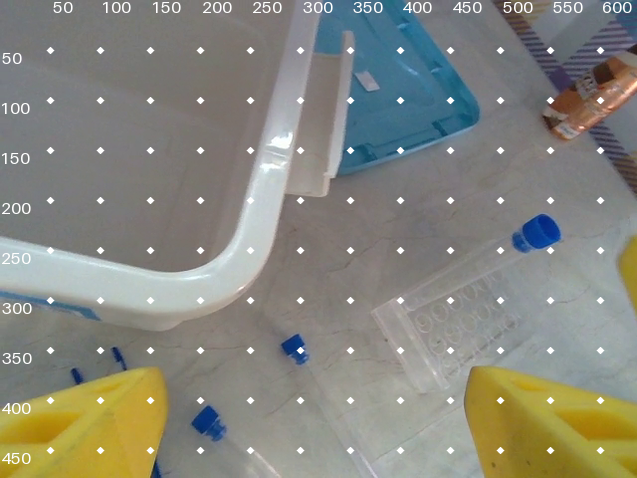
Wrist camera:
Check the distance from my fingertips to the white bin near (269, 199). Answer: 6.9 cm in a straight line.
